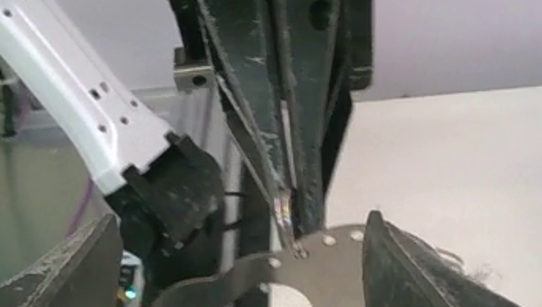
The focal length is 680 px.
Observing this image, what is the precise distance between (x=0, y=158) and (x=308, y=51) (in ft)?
2.251

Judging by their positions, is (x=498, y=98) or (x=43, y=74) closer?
(x=43, y=74)

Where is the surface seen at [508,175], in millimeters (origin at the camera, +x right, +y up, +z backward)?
(234, -22, -680)

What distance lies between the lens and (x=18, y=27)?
1.620 feet

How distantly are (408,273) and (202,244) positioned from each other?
50.9cm

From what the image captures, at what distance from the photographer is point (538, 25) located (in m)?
0.805

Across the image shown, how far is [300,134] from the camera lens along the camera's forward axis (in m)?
0.214

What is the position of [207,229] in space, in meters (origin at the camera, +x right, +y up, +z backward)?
(-0.059, -0.069, -0.621)

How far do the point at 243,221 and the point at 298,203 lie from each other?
1.520ft

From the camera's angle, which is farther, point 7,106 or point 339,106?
point 7,106

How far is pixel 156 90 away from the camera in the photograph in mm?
867

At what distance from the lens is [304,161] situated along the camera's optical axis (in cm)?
21.5

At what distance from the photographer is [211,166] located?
56.0cm

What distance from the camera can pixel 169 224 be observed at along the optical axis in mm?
522

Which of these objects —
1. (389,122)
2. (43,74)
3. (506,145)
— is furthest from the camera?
(389,122)

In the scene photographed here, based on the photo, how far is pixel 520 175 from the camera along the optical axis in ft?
2.223

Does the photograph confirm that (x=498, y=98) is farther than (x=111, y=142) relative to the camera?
Yes

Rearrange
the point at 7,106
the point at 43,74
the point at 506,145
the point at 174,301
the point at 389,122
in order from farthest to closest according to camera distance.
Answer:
the point at 7,106 > the point at 389,122 > the point at 506,145 > the point at 174,301 > the point at 43,74

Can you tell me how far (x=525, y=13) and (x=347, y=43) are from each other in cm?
61.8

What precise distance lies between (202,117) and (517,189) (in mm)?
357

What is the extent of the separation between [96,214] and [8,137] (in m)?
0.212

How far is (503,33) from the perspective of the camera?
813mm

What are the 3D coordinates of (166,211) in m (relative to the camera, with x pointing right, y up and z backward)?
(-0.081, -0.045, -0.520)
